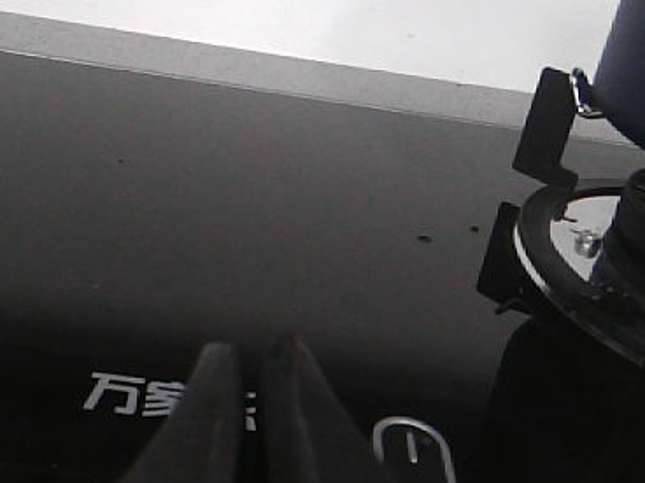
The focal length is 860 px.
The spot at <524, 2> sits 0.547m from the camera.
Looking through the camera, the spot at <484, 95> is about 0.553m away.
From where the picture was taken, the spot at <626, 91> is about 0.297m away.
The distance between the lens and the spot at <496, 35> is 0.556m.
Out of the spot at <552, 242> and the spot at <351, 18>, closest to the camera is the spot at <552, 242>.
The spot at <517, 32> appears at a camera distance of 0.555m.
